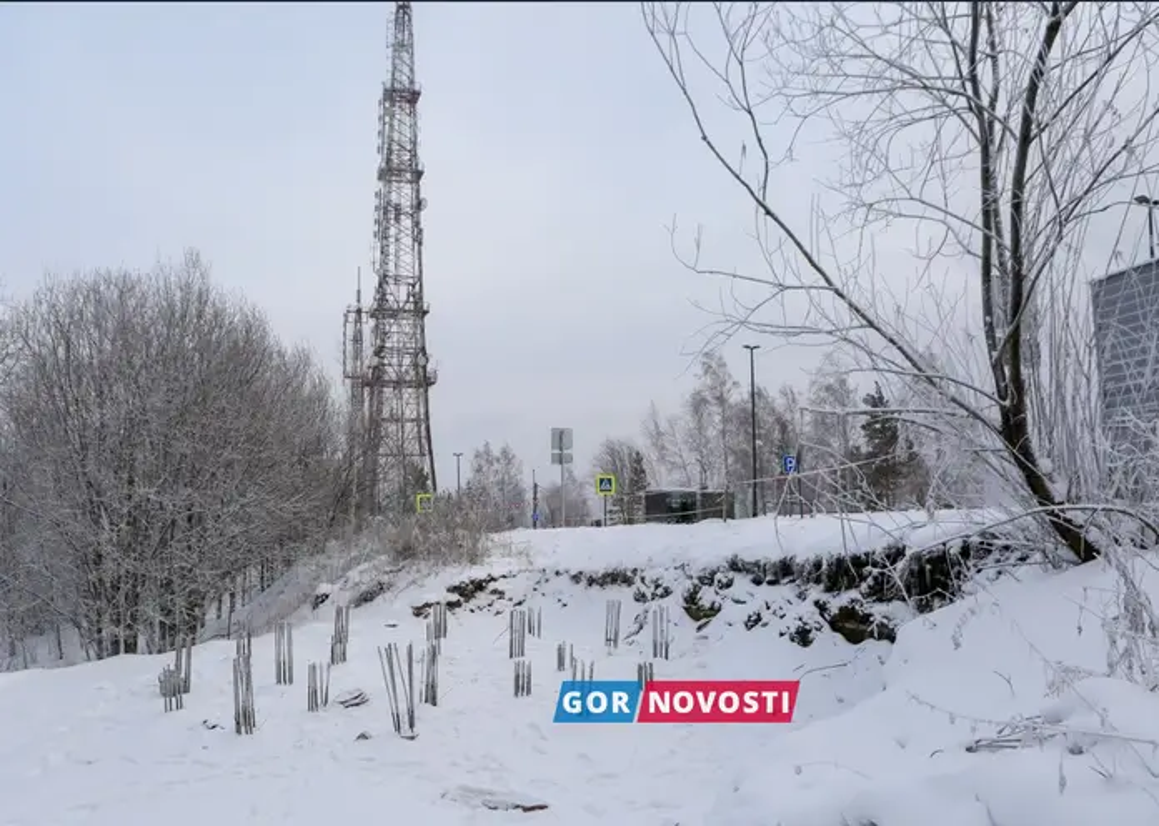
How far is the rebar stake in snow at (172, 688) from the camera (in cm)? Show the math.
Edges: (168, 665), (174, 711)
True size ≈ 39.3 cm
Size in pixels = √((174 - 168)² + (711 - 665)²) = 46 px
Focal length ≈ 840 px
Depth = focal length · true size / size in pixels = 840 · 39.3 / 46 = 717.7 cm
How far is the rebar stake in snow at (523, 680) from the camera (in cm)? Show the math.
Edges: (522, 658), (522, 696)
True size ≈ 35.4 cm
Size in pixels = 696 - 658 = 38 px
Depth = focal length · true size / size in pixels = 840 · 35.4 / 38 = 782.5 cm
